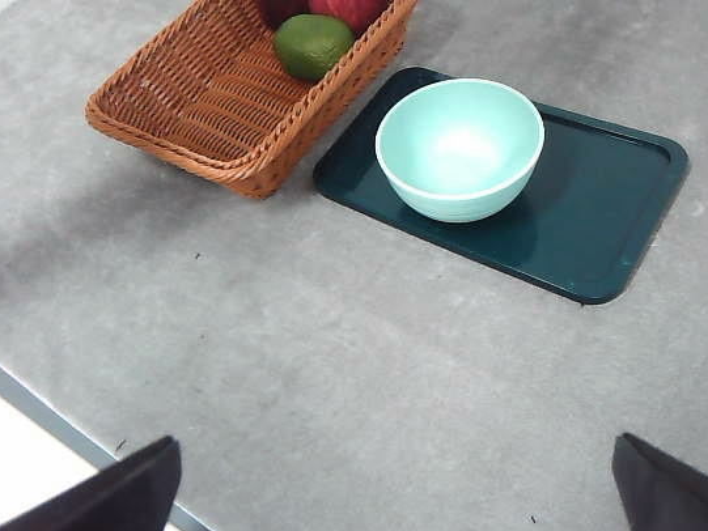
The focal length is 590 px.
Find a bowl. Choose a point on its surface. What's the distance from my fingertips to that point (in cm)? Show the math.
Where the fingertips would meet: pixel (401, 454), depth ≈ 12.3 cm
Bowl: pixel (461, 147), depth ≈ 47.4 cm
Ahead = object depth − fingertip depth = 47.4 − 12.3 = 35.1 cm
Right of the fingertips ≈ 5.1 cm
Down from the fingertips ≈ -16.2 cm
Straight-line distance = √(ahead² + right² + down²) = √(35.1² + 5.1² + (-16.2)²) = 39.0 cm
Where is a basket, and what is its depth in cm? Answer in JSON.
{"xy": [217, 98], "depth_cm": 55.6}
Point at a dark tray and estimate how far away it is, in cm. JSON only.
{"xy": [596, 211], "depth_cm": 44.2}
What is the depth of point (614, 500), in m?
0.342
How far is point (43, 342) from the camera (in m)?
0.454
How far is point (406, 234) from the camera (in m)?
0.462
